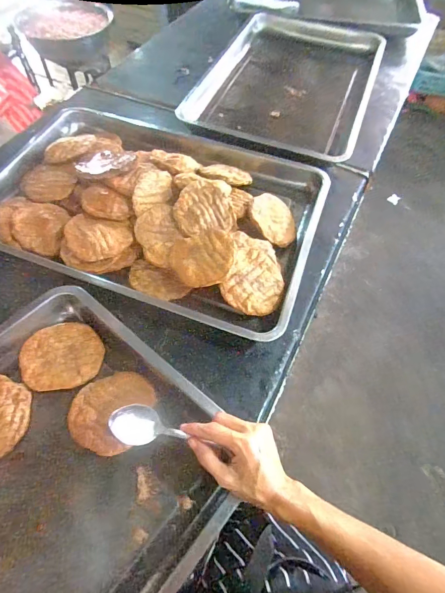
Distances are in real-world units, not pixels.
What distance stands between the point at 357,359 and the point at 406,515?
1.852 feet

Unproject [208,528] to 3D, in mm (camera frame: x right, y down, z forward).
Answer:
(-15, 257, 385)

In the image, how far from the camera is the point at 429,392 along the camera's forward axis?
1521mm

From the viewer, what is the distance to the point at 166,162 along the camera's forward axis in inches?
25.24

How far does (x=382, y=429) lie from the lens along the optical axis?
1.370 metres

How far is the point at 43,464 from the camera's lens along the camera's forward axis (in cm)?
43.9

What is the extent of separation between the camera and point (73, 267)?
0.546 metres

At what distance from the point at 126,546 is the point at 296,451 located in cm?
97.7

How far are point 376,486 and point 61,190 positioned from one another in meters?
1.328

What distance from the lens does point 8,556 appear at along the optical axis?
15.32 inches

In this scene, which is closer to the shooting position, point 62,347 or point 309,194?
point 62,347

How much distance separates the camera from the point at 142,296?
0.543m

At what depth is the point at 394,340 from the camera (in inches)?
65.00

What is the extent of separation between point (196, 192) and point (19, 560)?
53.7cm

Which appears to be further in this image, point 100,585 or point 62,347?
point 62,347

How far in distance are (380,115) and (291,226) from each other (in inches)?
19.33

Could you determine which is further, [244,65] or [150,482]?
[244,65]

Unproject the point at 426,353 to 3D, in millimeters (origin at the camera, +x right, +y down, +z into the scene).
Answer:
(922, 258, 1576)

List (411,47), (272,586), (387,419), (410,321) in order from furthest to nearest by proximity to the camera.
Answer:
1. (410,321)
2. (387,419)
3. (411,47)
4. (272,586)

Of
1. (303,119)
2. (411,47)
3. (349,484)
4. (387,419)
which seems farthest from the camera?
(387,419)

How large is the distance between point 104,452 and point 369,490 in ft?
3.674

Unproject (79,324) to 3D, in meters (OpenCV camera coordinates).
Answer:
(-0.218, 0.043, 0.532)

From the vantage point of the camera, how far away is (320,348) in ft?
4.897
